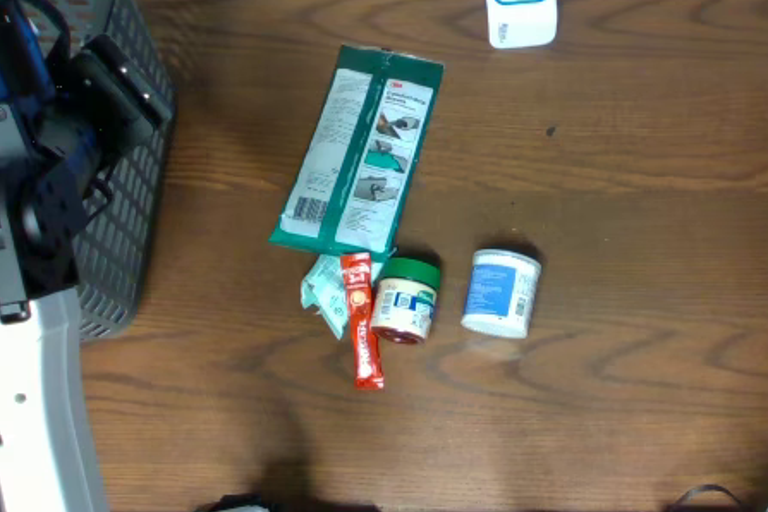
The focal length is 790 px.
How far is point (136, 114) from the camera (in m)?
0.51
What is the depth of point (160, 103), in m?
0.53
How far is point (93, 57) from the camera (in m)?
0.49
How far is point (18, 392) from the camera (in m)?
0.35
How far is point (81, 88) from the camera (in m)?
0.50
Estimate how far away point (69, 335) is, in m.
0.38
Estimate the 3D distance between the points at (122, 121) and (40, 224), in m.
0.17
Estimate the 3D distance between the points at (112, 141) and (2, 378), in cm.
21.2
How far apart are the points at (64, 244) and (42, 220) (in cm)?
2.1
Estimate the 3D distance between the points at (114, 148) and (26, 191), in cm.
16.5
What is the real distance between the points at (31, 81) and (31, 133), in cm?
2.7
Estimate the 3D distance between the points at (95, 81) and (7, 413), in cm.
23.3
